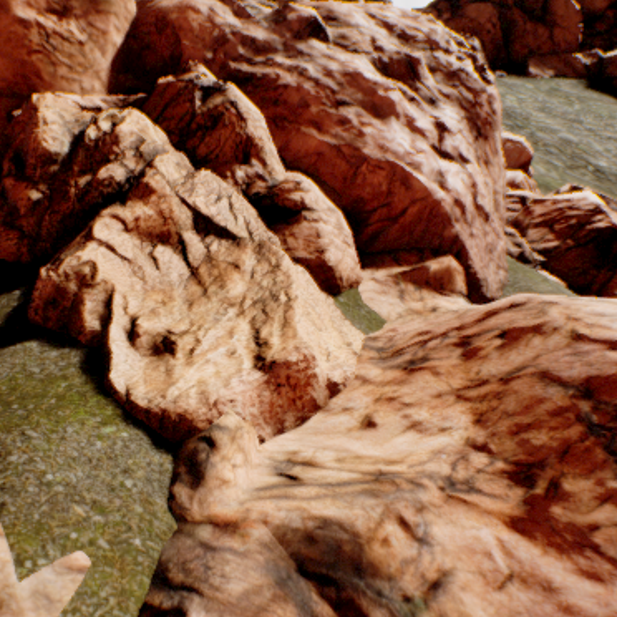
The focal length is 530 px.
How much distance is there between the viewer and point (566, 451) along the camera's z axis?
15.7ft

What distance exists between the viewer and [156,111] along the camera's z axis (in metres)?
9.83

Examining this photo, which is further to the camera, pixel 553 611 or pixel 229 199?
pixel 229 199

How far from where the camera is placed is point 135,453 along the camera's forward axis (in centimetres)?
438

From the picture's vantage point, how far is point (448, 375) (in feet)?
20.2

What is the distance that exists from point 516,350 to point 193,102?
22.3ft

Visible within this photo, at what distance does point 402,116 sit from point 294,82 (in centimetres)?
219

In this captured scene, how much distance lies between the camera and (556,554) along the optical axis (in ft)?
13.5

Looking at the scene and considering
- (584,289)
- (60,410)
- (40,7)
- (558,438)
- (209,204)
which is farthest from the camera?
(584,289)

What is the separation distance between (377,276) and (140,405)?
18.5ft

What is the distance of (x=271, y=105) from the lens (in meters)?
10.7

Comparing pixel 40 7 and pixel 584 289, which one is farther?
pixel 584 289

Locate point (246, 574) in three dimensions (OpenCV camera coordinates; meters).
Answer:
(-0.43, 1.84, 3.46)

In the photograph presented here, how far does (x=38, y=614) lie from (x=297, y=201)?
7.24m

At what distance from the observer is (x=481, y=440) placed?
17.0 feet

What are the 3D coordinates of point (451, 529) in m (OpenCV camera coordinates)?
(1.14, 1.81, 4.34)

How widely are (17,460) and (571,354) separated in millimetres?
5155

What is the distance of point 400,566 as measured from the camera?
4.00m

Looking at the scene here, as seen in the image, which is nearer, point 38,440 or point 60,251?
point 38,440

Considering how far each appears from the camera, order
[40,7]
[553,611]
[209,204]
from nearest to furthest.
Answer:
[553,611]
[209,204]
[40,7]

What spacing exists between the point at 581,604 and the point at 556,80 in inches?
2470

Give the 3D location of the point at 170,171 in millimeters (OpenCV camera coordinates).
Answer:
(-2051, -1959, 7775)

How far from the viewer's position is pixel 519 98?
166ft
